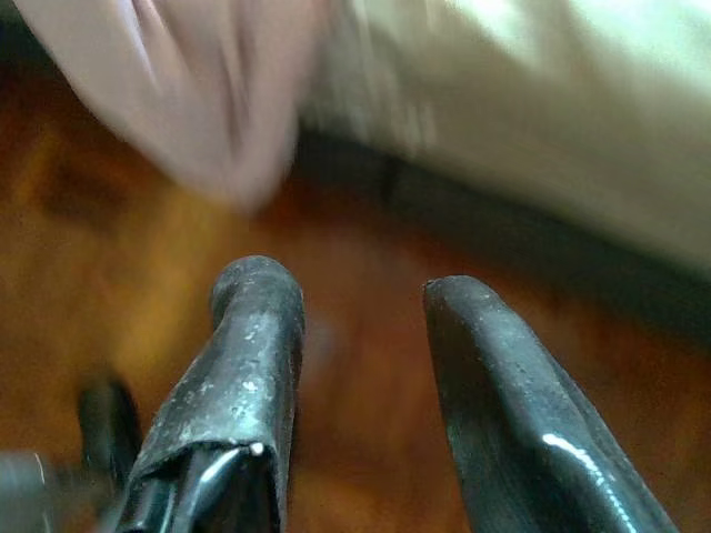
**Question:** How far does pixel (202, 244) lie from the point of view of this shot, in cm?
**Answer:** Maybe 67.1 centimetres.

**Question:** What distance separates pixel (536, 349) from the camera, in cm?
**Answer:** It's about 6.6 centimetres away.

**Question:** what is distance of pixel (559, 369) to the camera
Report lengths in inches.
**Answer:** It's about 2.5 inches away.

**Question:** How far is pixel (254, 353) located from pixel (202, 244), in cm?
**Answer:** Estimated: 64.3 centimetres.

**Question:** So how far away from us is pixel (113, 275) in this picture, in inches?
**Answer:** That's 26.6 inches.

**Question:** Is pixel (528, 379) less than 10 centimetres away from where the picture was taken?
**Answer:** Yes

